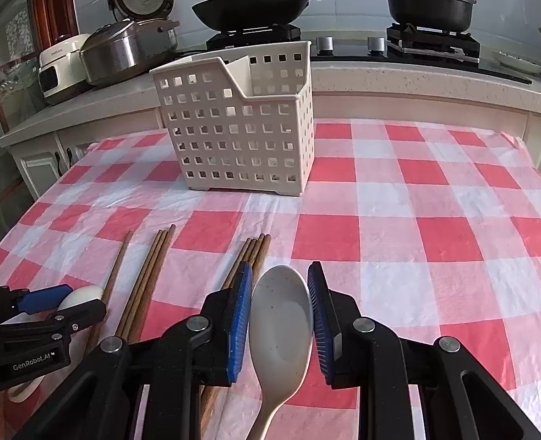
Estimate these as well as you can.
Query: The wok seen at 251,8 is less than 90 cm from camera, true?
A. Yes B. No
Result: A
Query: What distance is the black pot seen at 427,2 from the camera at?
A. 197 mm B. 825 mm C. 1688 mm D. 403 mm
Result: D
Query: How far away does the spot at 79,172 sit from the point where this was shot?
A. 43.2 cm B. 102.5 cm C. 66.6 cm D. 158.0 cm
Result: A
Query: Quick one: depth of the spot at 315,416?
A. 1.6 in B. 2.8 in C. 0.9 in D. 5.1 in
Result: D
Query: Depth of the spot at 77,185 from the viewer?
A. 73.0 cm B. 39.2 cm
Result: B
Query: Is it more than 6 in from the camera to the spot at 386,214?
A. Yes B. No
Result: A
